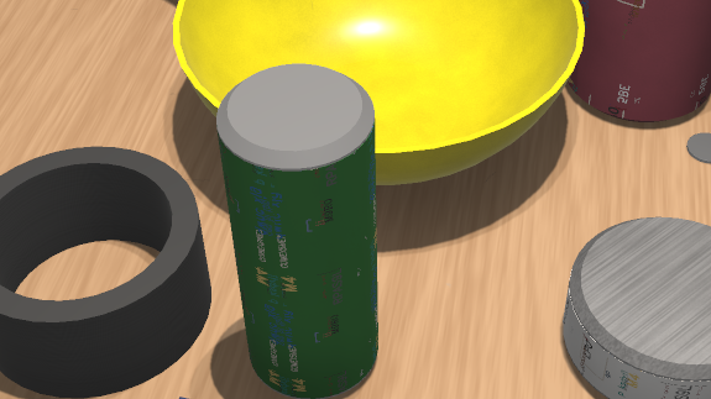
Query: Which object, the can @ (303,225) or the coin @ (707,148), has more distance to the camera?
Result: The coin.
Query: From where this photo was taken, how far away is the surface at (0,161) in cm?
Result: 56.5 centimeters.
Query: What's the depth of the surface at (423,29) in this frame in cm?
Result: 61.4 centimeters.
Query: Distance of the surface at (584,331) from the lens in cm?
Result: 44.6 centimeters.
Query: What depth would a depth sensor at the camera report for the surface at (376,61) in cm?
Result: 60.8 centimeters.
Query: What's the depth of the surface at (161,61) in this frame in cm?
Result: 61.9 centimeters.
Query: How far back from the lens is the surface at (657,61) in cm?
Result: 54.0 centimeters.
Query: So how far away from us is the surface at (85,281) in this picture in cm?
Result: 50.9 centimeters.
